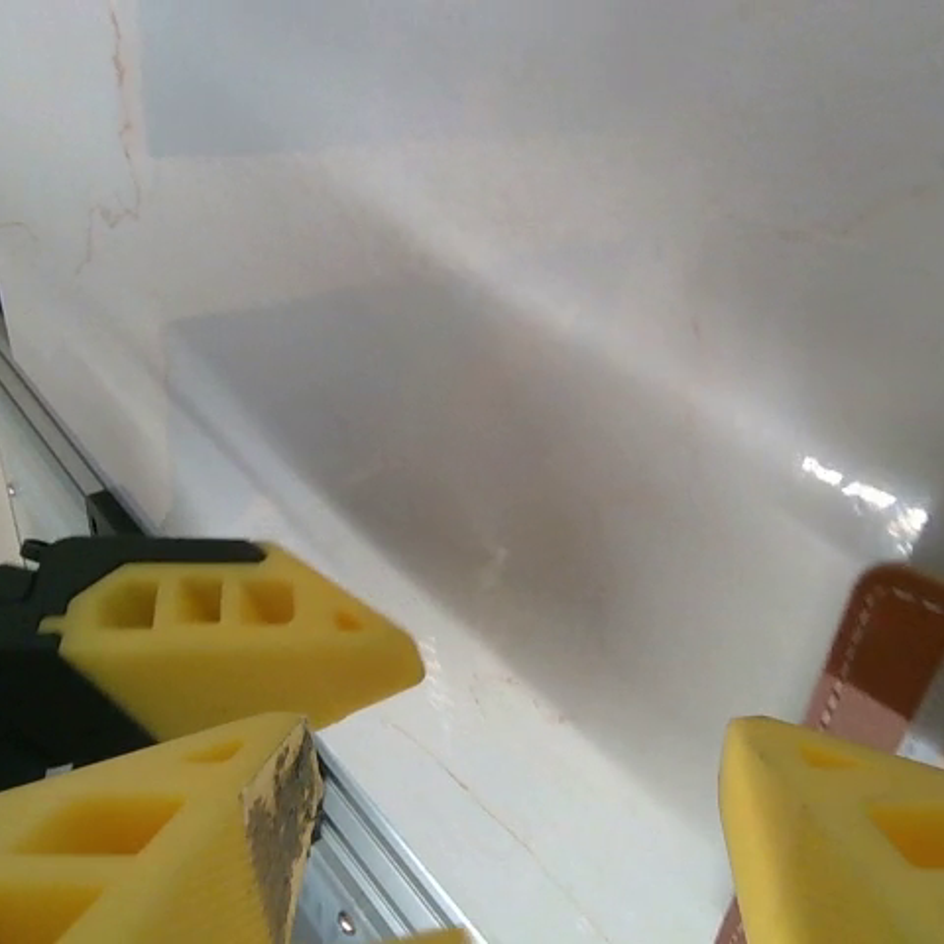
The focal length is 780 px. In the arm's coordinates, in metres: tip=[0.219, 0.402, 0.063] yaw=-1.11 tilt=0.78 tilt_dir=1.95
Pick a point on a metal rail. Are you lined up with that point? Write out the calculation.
Metal rail: pixel (345, 876)
Going straight down, the gripper lands at: (732, 593)
Error right in the picture ~ -0.144 m
Error up in the picture ~ -0.193 m
Picture right, in the arm's axes = (cos(yaw), sin(yaw)) = (cos(-1.11), sin(-1.11)) = (0.445, -0.896)
Picture up, in the arm's axes = (-sin(yaw), cos(yaw)) = (0.896, 0.445)
Move = error right * picture right + error up * picture up = -0.144 * (0.445, -0.896) + (-0.193) * (0.896, 0.445) = (-0.237, 0.043) m
New position = tip + move = (0.219, 0.402) + (-0.237, 0.043) = (-0.018, 0.445) m
Length of the move = sqrt((-0.237)**2 + 0.043**2) = 0.241 m
Lined up (within 0.02 m)? 0.241 >= 0.02, so no
